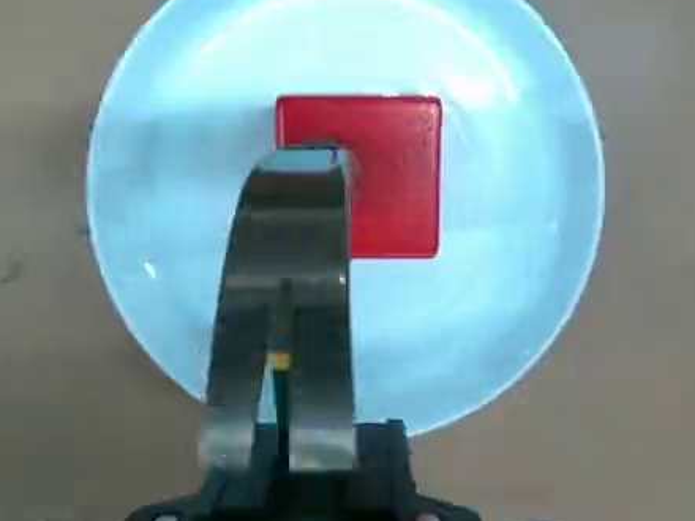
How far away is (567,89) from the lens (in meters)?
0.22

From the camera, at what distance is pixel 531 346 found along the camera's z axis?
9.16 inches

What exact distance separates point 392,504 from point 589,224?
0.15 meters

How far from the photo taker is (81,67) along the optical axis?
22.7 centimetres

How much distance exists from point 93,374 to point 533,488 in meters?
0.19

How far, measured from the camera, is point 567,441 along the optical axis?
262 millimetres

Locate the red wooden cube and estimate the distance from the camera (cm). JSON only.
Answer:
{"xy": [392, 182], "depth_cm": 18.5}

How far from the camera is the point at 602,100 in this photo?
0.23 meters

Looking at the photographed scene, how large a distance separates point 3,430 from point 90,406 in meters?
0.04

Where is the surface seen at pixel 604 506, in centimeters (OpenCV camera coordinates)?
(11.4, 10.9, 26.9)

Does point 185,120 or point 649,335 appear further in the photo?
point 649,335

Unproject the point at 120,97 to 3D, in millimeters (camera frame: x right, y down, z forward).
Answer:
(-79, -57, 213)

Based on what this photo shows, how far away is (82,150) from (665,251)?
233mm

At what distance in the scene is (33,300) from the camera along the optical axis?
0.25 meters

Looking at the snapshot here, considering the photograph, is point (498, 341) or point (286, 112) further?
point (498, 341)

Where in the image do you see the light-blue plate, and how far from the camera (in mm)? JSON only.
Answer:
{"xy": [520, 204], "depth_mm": 234}

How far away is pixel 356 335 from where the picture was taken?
0.25 meters

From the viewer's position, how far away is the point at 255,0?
8.50 inches

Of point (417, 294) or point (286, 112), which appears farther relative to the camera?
point (417, 294)
